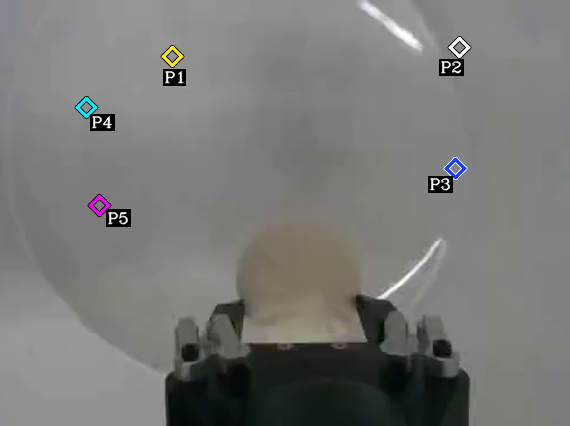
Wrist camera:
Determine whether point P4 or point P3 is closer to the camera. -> point P4
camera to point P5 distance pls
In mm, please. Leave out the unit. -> 248
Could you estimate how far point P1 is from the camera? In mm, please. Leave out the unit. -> 255
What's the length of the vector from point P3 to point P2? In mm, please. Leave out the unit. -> 99
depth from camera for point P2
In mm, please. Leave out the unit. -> 306
